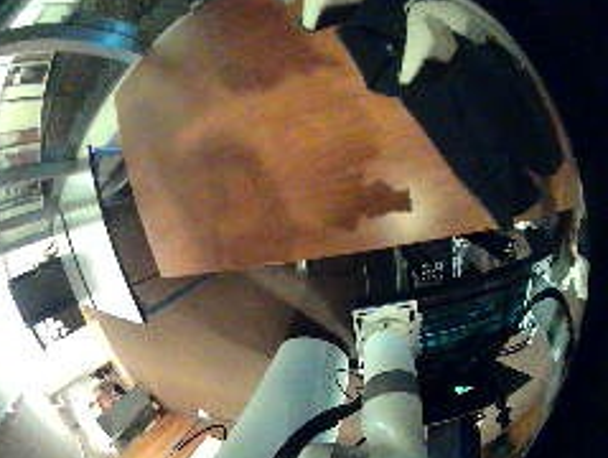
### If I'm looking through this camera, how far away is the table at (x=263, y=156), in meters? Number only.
0.294

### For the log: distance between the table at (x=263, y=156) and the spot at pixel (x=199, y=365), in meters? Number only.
2.508

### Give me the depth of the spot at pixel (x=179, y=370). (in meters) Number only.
1.868

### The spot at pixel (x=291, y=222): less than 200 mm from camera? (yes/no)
no

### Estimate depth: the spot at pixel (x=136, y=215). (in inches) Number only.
53.5

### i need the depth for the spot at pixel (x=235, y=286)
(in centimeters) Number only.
128.8

